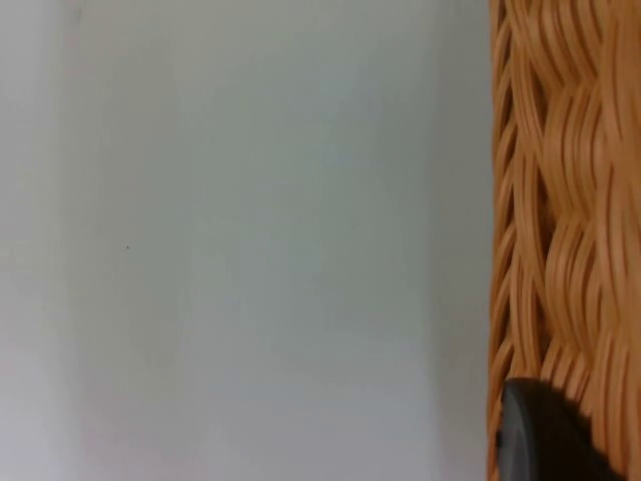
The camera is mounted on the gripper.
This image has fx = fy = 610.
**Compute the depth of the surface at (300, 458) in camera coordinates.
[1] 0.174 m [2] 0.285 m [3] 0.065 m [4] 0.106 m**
[2]

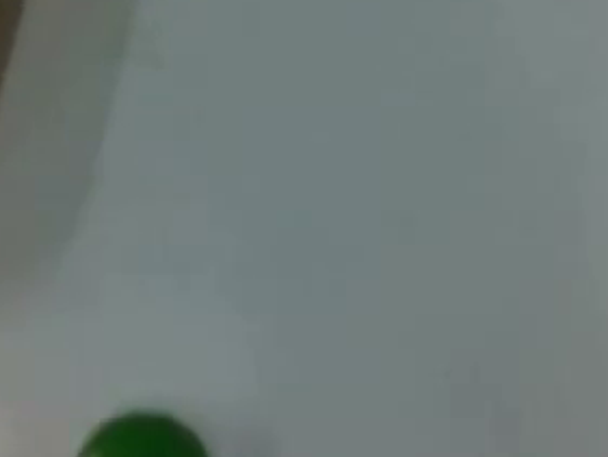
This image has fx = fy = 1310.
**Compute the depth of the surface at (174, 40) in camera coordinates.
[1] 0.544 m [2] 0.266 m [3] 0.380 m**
[1]

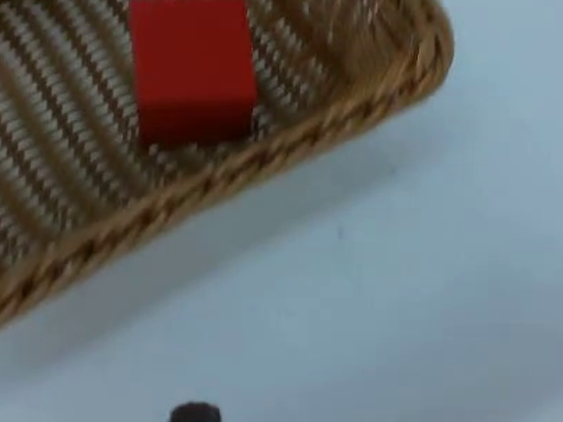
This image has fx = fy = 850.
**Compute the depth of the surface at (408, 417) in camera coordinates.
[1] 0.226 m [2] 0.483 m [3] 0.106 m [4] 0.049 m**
[2]

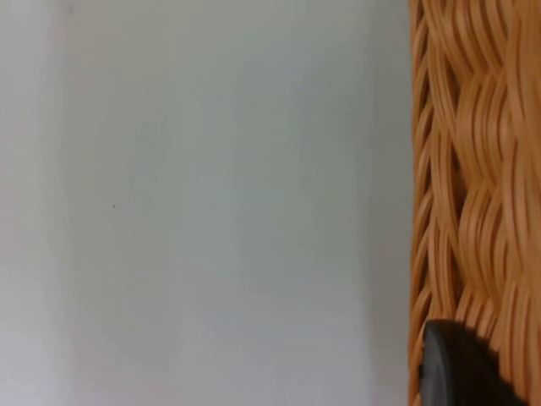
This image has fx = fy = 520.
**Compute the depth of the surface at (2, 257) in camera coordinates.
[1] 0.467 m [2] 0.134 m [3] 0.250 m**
[3]

